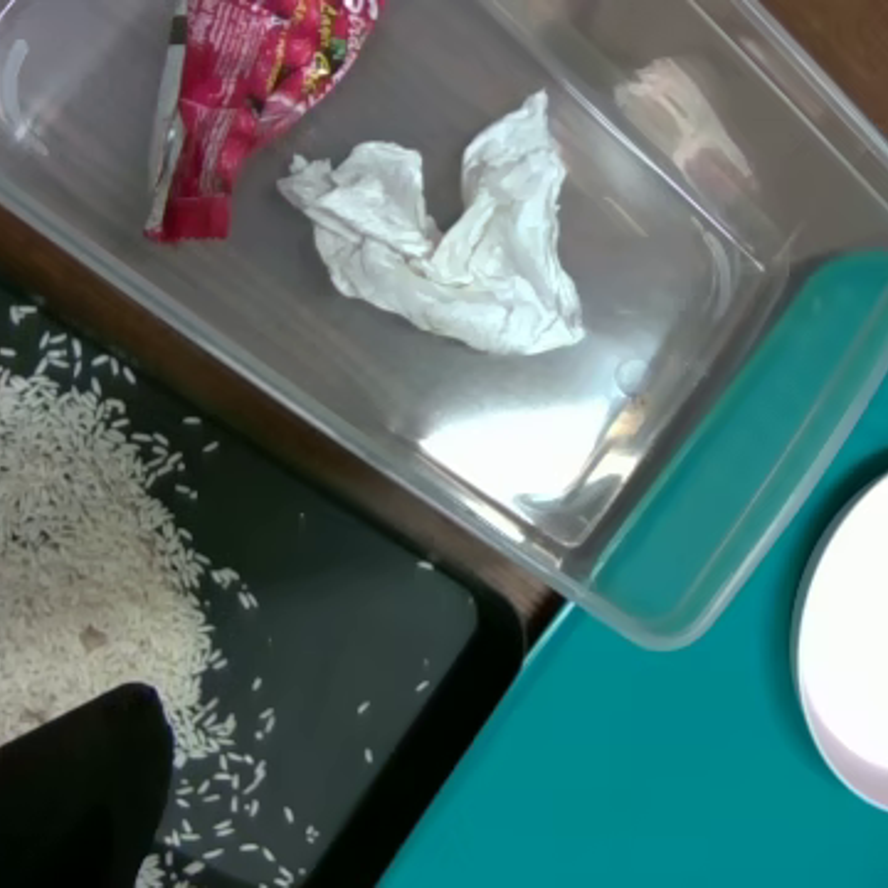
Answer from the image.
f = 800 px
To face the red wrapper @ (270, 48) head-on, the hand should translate 10 cm left and 7 cm up.
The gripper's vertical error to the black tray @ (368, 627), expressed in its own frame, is 14 cm down.
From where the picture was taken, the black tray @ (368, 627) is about 33 cm away.
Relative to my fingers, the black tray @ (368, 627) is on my left.
